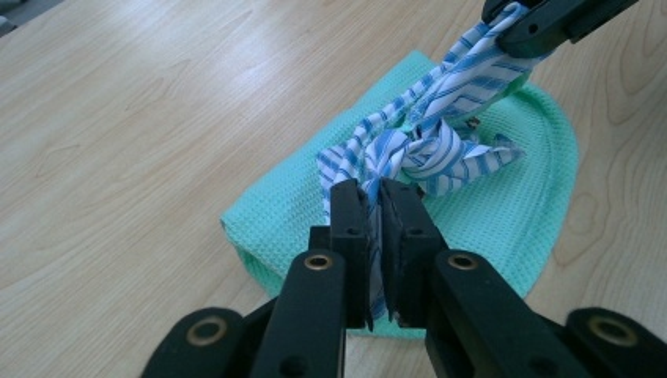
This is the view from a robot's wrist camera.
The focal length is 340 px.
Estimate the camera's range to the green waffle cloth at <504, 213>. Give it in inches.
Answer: 6.7
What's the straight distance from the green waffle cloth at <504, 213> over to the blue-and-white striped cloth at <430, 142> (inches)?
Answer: 3.3
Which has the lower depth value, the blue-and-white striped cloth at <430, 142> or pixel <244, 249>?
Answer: blue-and-white striped cloth at <430, 142>
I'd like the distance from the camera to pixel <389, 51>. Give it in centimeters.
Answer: 24.4
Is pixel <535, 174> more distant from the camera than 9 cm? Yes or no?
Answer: Yes.
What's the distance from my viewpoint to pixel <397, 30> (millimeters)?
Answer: 255
